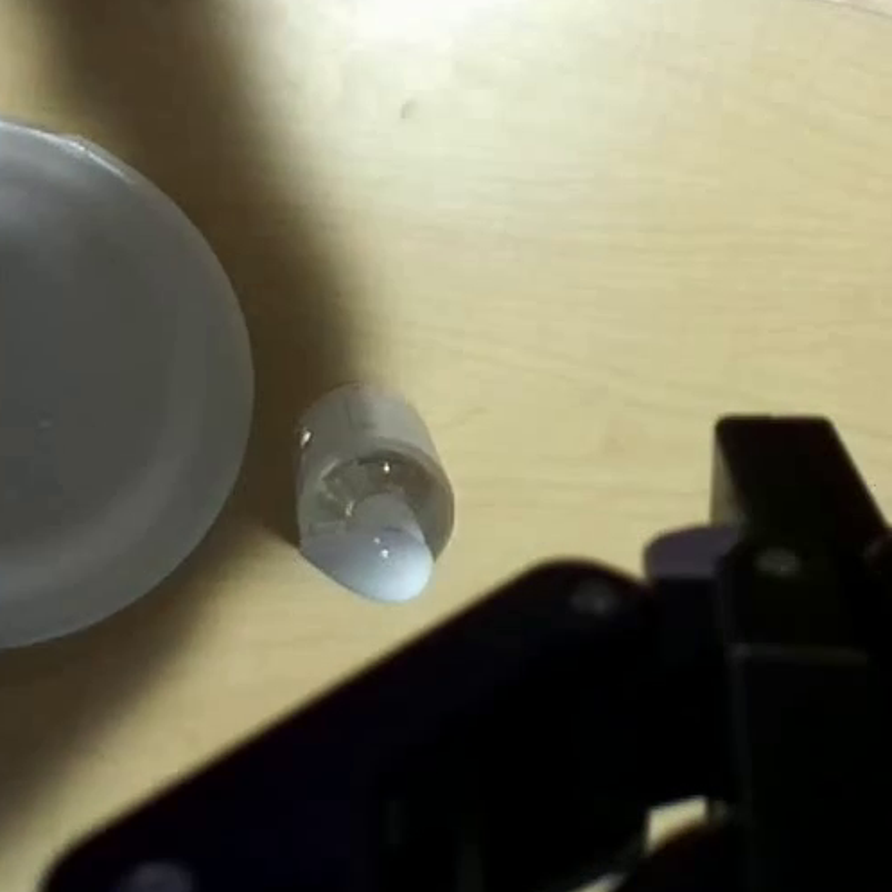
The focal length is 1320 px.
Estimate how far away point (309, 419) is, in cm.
55.7
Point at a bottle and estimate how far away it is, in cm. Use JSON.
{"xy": [374, 483], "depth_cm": 46.4}
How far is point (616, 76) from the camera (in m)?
0.566
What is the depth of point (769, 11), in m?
0.574
